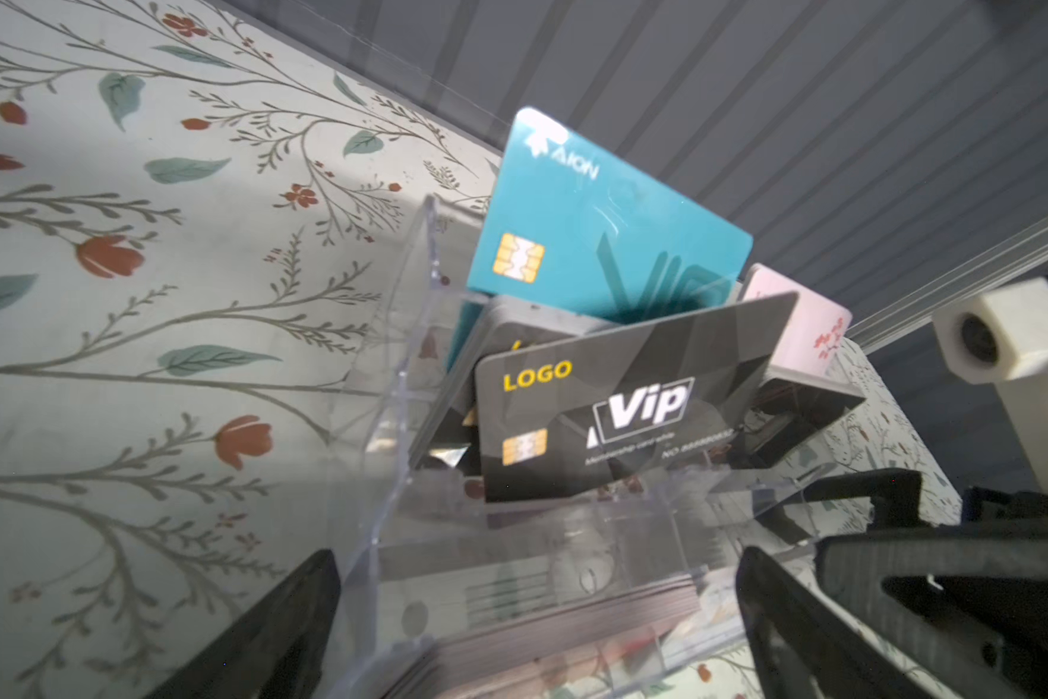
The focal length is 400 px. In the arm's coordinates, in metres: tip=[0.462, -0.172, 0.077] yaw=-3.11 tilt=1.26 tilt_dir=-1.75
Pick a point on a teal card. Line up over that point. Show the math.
Teal card: pixel (608, 232)
Spot straight below the gripper: (434, 620)
Error right in the image: about -0.007 m (as if seen from straight overhead; perspective puts the point's pixel right of the landing spot)
Error up in the image: about 0.063 m
Image right, in the arm's axes = (cos(yaw), sin(yaw)) = (cos(-3.11), sin(-3.11)) = (-1.000, -0.032)
Image up, in the arm's axes = (-sin(yaw), cos(yaw)) = (0.032, -1.000)
Move = error right * image right + error up * image up = -0.007 * (-1.000, -0.032) + 0.063 * (0.032, -1.000) = (0.009, -0.063) m
Target = tip + move = (0.462, -0.172) + (0.009, -0.063) = (0.471, -0.235) m
Distance to move = sqrt(0.009^2 + (-0.063)^2) = 0.064 m
Lined up before the move (within 0.02 m)? 0.064 >= 0.02, so no
